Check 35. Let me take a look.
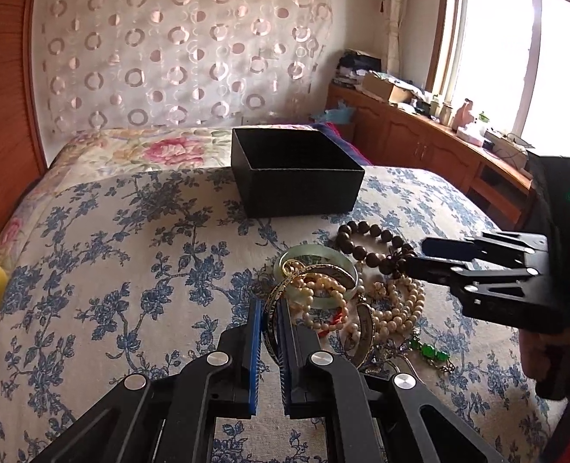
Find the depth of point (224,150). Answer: 1124 millimetres.
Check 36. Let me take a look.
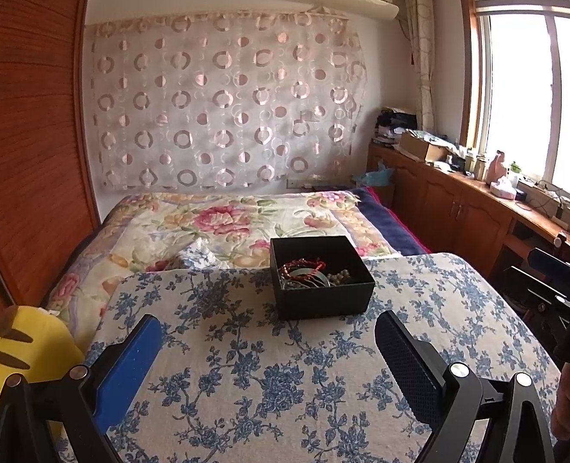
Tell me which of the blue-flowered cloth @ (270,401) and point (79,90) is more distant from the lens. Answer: Point (79,90).
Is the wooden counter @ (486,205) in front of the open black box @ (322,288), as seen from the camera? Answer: No.
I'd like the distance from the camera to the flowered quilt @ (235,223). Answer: 1218 millimetres.
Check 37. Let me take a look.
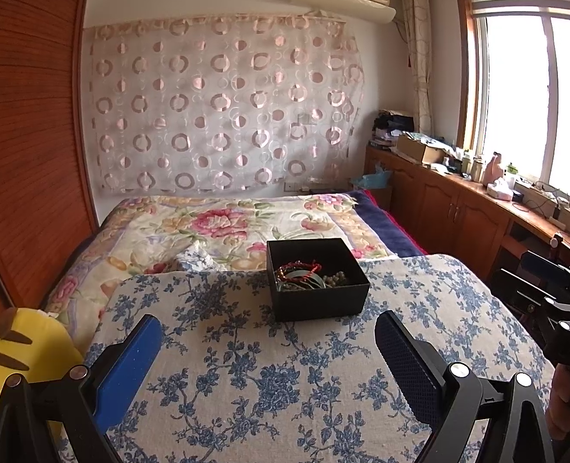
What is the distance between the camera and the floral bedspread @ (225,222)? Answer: 1256 millimetres.
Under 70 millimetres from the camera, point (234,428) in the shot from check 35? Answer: No.
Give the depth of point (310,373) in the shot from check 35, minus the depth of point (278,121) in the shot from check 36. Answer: -1970 millimetres.
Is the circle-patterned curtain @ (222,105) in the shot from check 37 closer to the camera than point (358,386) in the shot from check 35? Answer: No.
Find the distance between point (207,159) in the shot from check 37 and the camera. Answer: 2042 millimetres.
